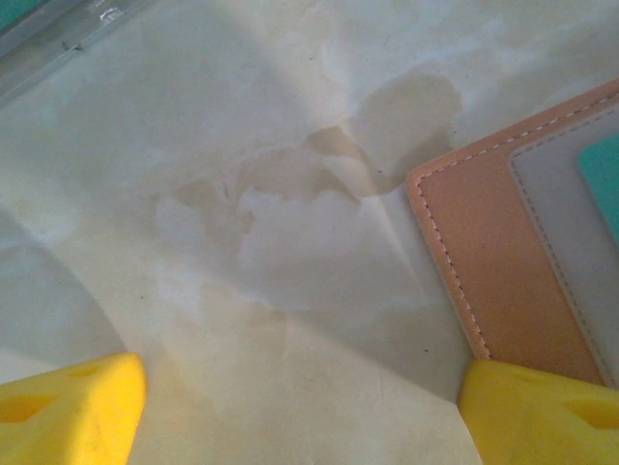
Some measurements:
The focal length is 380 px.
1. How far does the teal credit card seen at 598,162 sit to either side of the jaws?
Right: 6.6 cm
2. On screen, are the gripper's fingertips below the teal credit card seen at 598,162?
Yes
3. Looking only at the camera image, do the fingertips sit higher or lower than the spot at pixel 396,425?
Higher
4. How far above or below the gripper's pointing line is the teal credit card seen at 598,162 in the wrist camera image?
Up: 4.9 cm
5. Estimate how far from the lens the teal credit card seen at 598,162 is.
8.6 cm
